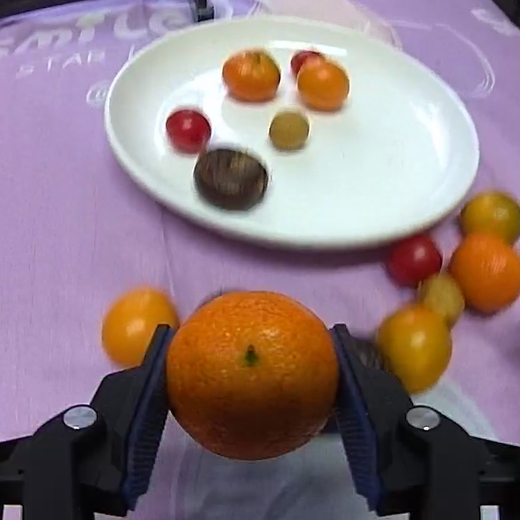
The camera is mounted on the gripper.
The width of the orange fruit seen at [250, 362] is 1.6 in.
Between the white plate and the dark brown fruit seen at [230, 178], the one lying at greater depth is the white plate.
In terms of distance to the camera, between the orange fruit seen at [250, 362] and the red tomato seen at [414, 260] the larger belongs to the red tomato.
